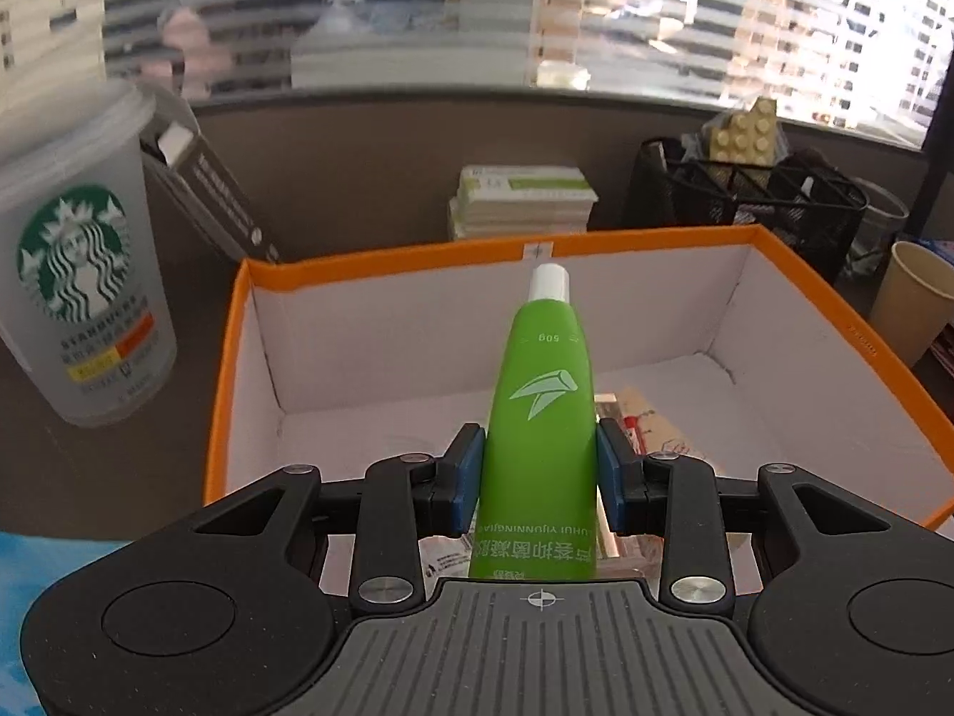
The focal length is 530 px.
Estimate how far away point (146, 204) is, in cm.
23.3
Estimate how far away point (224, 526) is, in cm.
7.1
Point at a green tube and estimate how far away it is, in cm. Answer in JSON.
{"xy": [540, 464], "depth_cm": 12.1}
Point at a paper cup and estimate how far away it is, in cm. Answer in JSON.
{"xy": [921, 290], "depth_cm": 31.4}
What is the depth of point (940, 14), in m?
0.384
